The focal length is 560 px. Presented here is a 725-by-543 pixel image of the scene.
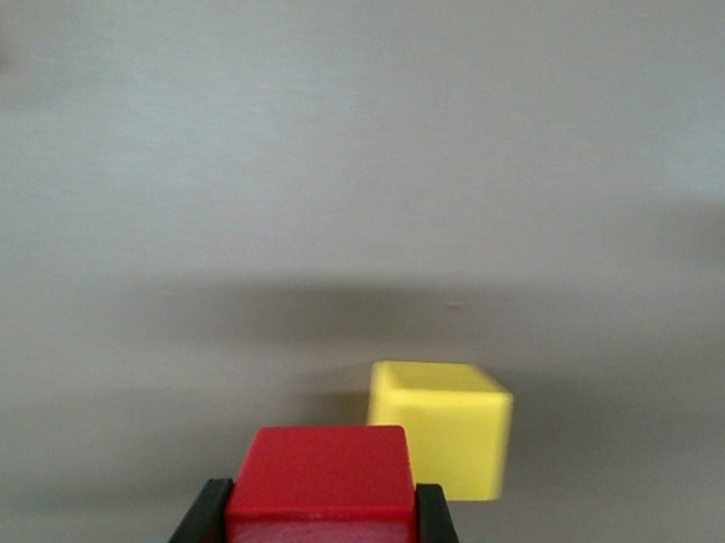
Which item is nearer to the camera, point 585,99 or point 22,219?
point 22,219

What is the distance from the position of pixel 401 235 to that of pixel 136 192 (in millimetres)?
121

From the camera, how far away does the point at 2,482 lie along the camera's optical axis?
0.829ft

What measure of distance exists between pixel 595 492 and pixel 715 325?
109mm

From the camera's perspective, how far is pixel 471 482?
0.223 metres

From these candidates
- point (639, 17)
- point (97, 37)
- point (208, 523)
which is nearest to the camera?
point (208, 523)

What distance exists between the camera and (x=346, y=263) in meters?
0.261

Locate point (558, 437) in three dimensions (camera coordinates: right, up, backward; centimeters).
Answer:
(10.2, -8.7, -28.5)

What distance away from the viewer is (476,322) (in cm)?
27.2

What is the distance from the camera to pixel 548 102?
264 millimetres

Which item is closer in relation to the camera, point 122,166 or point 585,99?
point 122,166

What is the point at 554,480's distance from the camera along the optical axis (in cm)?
28.8

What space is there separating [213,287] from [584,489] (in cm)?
22.0

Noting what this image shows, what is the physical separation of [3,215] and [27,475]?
0.122 metres

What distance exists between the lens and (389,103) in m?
0.255

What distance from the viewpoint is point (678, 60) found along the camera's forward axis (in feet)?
0.882

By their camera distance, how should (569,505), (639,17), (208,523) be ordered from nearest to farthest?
1. (208,523)
2. (639,17)
3. (569,505)

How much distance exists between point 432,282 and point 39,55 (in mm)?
197

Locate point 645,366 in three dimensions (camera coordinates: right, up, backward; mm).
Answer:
(148, -50, -286)

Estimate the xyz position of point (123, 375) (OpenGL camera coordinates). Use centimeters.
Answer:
(-11.1, -4.8, -25.4)

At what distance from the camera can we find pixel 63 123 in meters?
0.238

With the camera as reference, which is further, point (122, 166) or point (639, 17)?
point (639, 17)

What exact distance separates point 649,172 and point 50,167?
0.278 m
